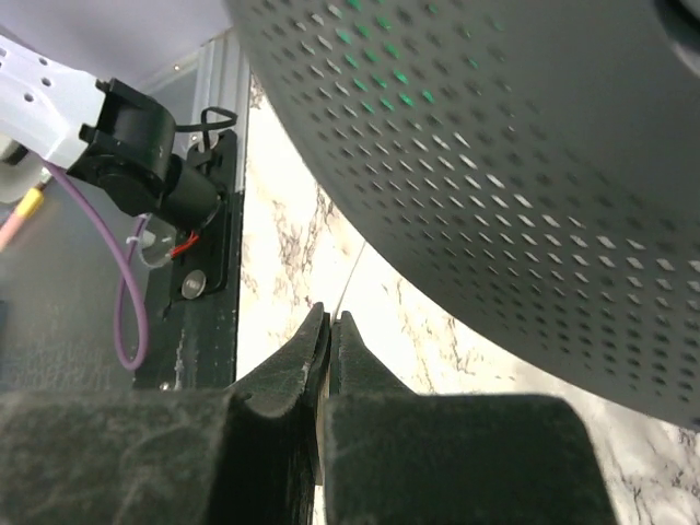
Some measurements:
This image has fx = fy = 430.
the spot at pixel (106,214) vs the spot at pixel (165,219), which is further away
The spot at pixel (106,214) is more distant.
the spot at pixel (19,387) vs the spot at pixel (661,62), which is further away
The spot at pixel (19,387) is more distant.
the spot at pixel (3,347) vs the spot at pixel (4,256), which is further away
The spot at pixel (4,256) is more distant.
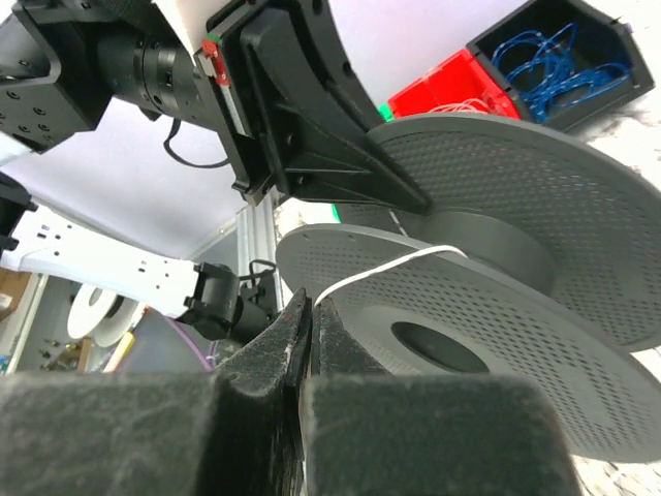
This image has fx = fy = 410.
the spot at pixel (512,206) vs the spot at pixel (372,91), which is further away
The spot at pixel (372,91) is more distant.
the spot at pixel (52,252) vs the spot at pixel (160,55), which is further away
The spot at pixel (52,252) is more distant.
the spot at pixel (139,243) vs the spot at pixel (518,220), which is further away
The spot at pixel (139,243) is more distant.
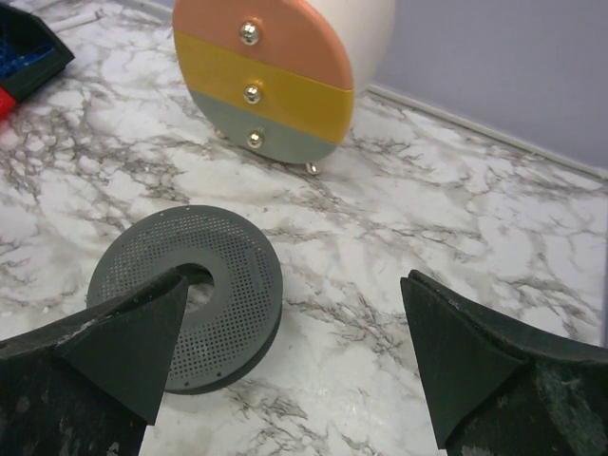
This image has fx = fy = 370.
the spot at pixel (125,28) vs the spot at pixel (432,331), which is further away
The spot at pixel (125,28) is more distant.
the spot at pixel (85,176) vs the spot at pixel (91,302), which is further away
The spot at pixel (85,176) is more distant.
the spot at pixel (328,255) vs the spot at pixel (202,233), which is further away
The spot at pixel (328,255) is more distant.
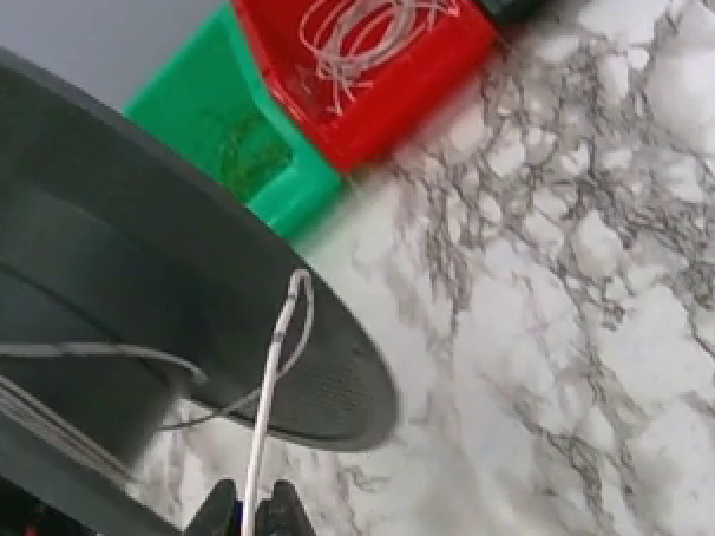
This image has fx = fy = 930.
the spot at pixel (12,518) vs the spot at pixel (8,275), which is further away
The spot at pixel (12,518) is more distant.
the spot at pixel (503,161) vs the spot at pixel (166,211), which is further away
The spot at pixel (503,161) is more distant.
the spot at pixel (440,53) vs the spot at pixel (414,478), which is further away
The spot at pixel (440,53) is more distant.
